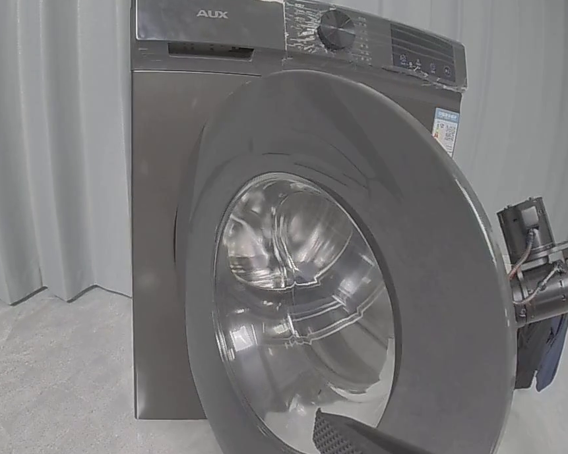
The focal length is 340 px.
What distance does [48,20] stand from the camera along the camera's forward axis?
2.282ft

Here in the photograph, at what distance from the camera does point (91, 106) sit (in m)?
0.862

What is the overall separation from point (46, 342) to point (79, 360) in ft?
0.441

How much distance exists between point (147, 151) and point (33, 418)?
0.654 meters

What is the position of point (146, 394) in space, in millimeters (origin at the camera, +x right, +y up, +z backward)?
(-259, -348, -617)

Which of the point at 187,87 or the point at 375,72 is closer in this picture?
the point at 187,87

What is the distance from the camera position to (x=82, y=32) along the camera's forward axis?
792mm

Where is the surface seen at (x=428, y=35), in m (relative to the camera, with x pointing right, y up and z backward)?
(0.271, 0.322, -0.578)

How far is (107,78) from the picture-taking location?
32.90 inches

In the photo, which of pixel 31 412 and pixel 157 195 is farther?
pixel 31 412

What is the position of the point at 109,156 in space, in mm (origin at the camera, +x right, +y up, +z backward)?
(-494, 217, -910)

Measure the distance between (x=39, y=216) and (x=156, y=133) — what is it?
0.717 m

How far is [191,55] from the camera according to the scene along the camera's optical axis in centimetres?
44.5

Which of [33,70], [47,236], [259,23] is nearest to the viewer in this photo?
[259,23]

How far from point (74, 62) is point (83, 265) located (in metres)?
0.661

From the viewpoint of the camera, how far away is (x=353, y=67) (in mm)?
534

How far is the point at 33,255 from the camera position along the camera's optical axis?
933mm

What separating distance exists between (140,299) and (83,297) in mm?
691

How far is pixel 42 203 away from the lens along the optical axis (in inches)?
34.10

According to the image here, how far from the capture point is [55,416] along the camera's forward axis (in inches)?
23.01

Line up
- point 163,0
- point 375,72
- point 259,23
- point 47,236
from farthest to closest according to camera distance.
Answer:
point 47,236 > point 375,72 > point 259,23 > point 163,0

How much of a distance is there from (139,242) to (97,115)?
595mm

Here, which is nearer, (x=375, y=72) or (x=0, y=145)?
(x=375, y=72)
